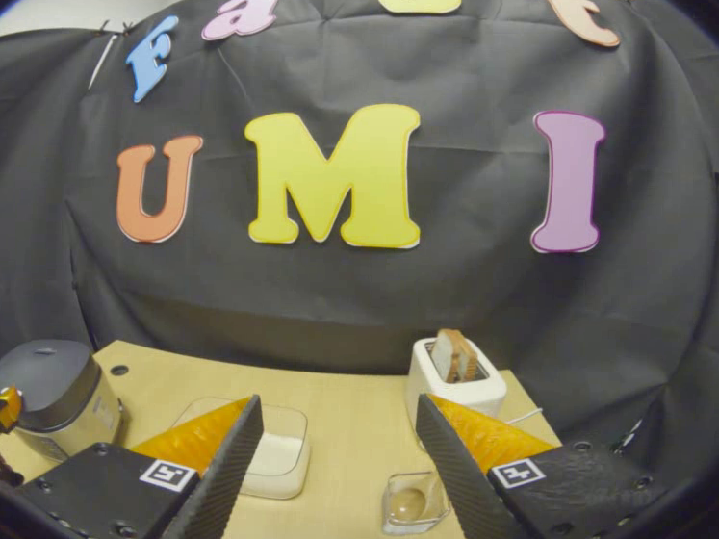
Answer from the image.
The table at pixel (339, 449) lies at roughly 17.6 inches from the camera.
In the real scene, the table at pixel (339, 449) and the spot at (355, 364) are separated by 10.1 inches, point to point.
For the spot at (303, 454) versus the white toaster at pixel (456, 376), closer to the camera is the spot at (303, 454).
distance from the white toaster at pixel (456, 376) to the spot at (306, 337) is roughly 13.4 inches
Comparing the spot at (138, 115) with the spot at (277, 65), the nearer to the camera is the spot at (277, 65).
Checking the spot at (190, 335) against the spot at (458, 172), the one with less depth is the spot at (458, 172).
The camera sees the spot at (355, 364) at a depth of 26.9 inches.
From the viewpoint of this photo, the spot at (306, 337) is 26.3 inches away.
